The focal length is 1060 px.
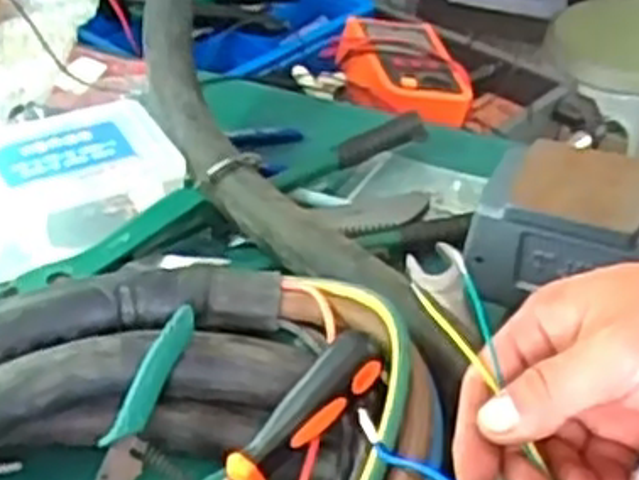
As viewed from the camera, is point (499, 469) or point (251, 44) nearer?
point (499, 469)

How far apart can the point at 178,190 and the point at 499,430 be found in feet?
1.419

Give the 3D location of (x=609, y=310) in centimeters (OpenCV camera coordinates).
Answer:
(10.3, 2.5, 39.0)

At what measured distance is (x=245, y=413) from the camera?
63.3cm

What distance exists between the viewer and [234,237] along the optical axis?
0.821 metres

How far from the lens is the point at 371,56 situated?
115.2 cm

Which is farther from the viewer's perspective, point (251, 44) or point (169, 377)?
point (251, 44)

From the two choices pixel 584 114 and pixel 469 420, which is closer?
pixel 469 420

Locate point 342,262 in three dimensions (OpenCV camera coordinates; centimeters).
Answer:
(1.5, 1.5, 71.3)

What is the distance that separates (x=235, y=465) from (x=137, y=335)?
11.7 cm

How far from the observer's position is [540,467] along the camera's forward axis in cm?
40.8

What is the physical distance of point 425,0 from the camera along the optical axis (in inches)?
98.10

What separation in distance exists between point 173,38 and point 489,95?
18.53 inches

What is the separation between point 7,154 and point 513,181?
39.2cm

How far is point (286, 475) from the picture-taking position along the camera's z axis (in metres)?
0.595

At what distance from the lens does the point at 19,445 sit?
63.9 centimetres

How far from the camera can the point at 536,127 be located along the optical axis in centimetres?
120.4

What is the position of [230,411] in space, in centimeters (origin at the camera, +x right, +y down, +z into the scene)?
(-5.3, 10.2, 63.1)

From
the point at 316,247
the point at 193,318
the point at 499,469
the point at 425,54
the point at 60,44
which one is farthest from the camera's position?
the point at 425,54

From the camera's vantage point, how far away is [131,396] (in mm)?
601

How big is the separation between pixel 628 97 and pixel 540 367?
1510mm

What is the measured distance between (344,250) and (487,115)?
53.8 centimetres

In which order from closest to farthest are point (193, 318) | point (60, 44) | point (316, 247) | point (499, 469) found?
1. point (499, 469)
2. point (193, 318)
3. point (316, 247)
4. point (60, 44)
